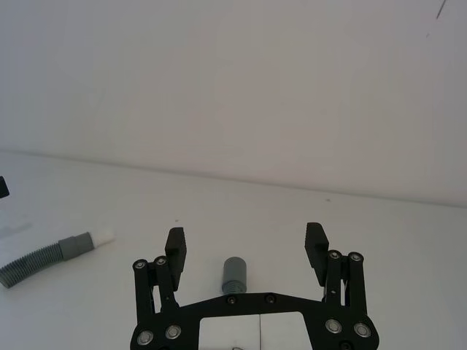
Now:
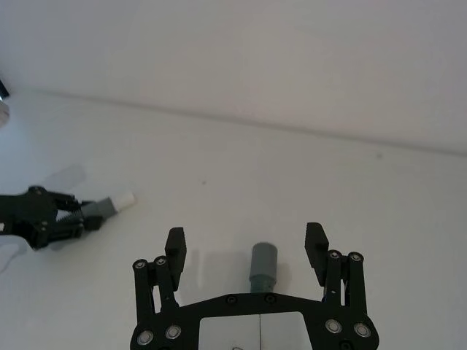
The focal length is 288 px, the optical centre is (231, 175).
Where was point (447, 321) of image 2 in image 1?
[398, 308]
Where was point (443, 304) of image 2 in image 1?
[393, 295]
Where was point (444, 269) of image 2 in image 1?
[392, 268]
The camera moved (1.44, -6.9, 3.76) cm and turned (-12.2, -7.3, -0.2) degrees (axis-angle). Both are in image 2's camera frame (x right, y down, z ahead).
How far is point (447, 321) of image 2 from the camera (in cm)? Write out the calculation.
Same point in image 1: (398, 308)
Lens distortion: small
Corrected for the turn = (398, 308) rotated by (12.2, 7.3, 0.2) degrees = (436, 248)
Shift in y = 248 − 321 = -73 px
Pixels from centre = 248 − 175 = 73 px
Depth = (focal length × move down − pixels from centre × move ahead) ÷ shift = (288 × (-6.9) − 73 × 3.76) ÷ (-73) = (-1987.2 − 274.48) ÷ (-73) = -2261.68 ÷ (-73) = 31.0 cm
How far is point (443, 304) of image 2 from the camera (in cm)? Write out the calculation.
Same point in image 1: (393, 295)
Lens distortion: small
Corrected for the turn = (393, 295) rotated by (12.2, 7.3, 0.2) degrees = (432, 235)
Shift in y = 235 − 304 = -69 px
Pixels from centre = 235 − 175 = 60 px
Depth = (focal length × move down − pixels from centre × move ahead) ÷ shift = (288 × (-6.9) − 60 × 3.76) ÷ (-69) = (-1987.2 − 225.6) ÷ (-69) = -2212.8 ÷ (-69) = 32.1 cm
